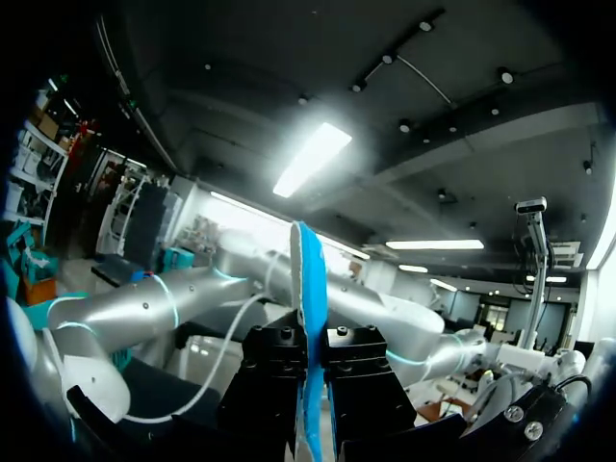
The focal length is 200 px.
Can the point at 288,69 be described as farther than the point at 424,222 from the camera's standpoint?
No

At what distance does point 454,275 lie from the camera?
5.76 m

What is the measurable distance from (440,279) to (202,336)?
6668 millimetres

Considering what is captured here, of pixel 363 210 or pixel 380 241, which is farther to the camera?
pixel 380 241

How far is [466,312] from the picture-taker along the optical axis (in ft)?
15.98

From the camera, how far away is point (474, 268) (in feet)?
15.71

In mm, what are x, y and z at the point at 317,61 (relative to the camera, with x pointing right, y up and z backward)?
(39, 1820, -1529)

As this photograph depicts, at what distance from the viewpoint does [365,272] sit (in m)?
5.75

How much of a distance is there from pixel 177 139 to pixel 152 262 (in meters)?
3.80

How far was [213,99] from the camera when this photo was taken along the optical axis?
89.03 inches

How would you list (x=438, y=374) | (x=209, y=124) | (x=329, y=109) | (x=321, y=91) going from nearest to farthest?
(x=438, y=374)
(x=321, y=91)
(x=329, y=109)
(x=209, y=124)

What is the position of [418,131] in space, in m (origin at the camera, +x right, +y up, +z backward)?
(1.231, 1.234, -1.933)

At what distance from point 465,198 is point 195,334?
3806mm

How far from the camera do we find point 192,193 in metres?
4.99

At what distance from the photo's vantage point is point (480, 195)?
2.33 m

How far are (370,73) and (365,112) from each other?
1.855 ft

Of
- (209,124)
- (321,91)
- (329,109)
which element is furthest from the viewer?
(209,124)

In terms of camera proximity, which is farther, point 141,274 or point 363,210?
point 363,210

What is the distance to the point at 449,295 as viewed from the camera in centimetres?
558.5

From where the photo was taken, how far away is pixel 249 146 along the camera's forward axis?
11.173ft

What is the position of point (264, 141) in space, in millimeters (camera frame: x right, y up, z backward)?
(-839, 1627, -3137)

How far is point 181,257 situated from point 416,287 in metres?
6.25

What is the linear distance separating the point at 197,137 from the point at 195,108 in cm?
98.8
